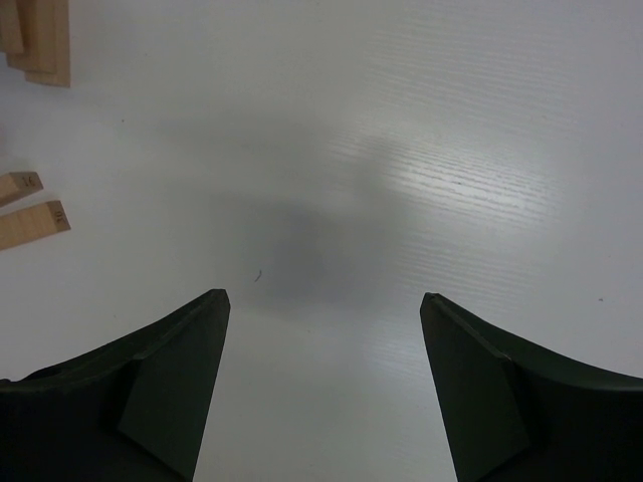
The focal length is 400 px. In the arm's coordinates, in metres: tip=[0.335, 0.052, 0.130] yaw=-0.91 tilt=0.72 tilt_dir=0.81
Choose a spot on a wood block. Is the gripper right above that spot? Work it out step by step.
Wood block: pixel (38, 221)
Spot straight below the gripper: (348, 247)
Error right in the image: about -0.239 m
Error up in the image: about 0.019 m
Image right, in the arm's axes = (cos(yaw), sin(yaw)) = (cos(-0.91), sin(-0.91)) = (0.614, -0.790)
Image up, in the arm's axes = (-sin(yaw), cos(yaw)) = (0.790, 0.614)
Move = error right * image right + error up * image up = -0.239 * (0.614, -0.790) + 0.019 * (0.790, 0.614) = (-0.132, 0.200) m
Goal = tip + move = (0.335, 0.052) + (-0.132, 0.200) = (0.203, 0.252) m
Distance to move = sqrt((-0.132)^2 + 0.200^2) = 0.240 m
Lined up (within 0.02 m)? 0.240 >= 0.02, so no
